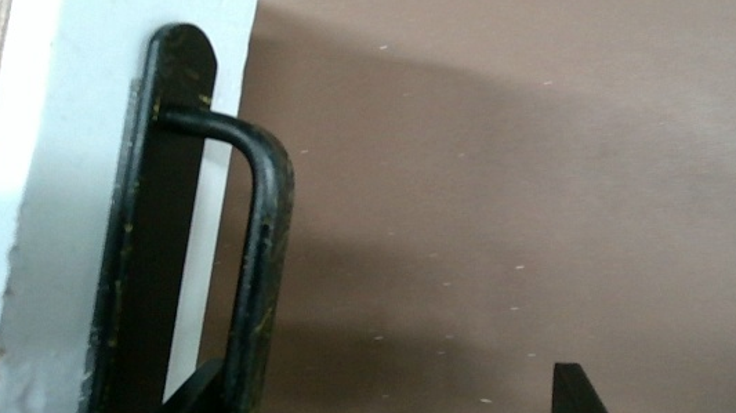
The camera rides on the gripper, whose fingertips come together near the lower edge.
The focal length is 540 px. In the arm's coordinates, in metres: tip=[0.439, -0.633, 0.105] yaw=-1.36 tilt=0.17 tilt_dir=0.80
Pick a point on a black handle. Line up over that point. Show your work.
Black handle: pixel (265, 267)
Spot straight below the gripper: (431, 321)
Error right in the picture ~ -0.024 m
Error up in the picture ~ 0.043 m
Picture right, in the arm's axes = (cos(yaw), sin(yaw)) = (cos(-1.36), sin(-1.36)) = (0.209, -0.978)
Picture up, in the arm's axes = (-sin(yaw), cos(yaw)) = (0.978, 0.209)
Move = error right * picture right + error up * picture up = -0.024 * (0.209, -0.978) + 0.043 * (0.978, 0.209) = (0.037, 0.032) m
Target = tip + move = (0.439, -0.633) + (0.037, 0.032) = (0.476, -0.601) m
Length of the move = sqrt(0.037**2 + 0.032**2) = 0.049 m
Lined up before moving (within 0.02 m)? 0.049 >= 0.02, so no
